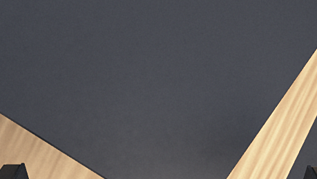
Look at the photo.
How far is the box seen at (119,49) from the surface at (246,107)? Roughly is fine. Roughly 6 centimetres.
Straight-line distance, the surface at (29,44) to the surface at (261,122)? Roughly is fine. Roughly 9 centimetres.
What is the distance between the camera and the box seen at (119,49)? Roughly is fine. Roughly 13 centimetres.
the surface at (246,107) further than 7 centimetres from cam Yep.
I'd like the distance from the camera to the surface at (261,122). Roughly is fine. Roughly 15 centimetres.
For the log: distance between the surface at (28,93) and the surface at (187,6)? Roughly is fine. Roughly 6 centimetres.
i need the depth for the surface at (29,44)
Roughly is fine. Roughly 12 centimetres.
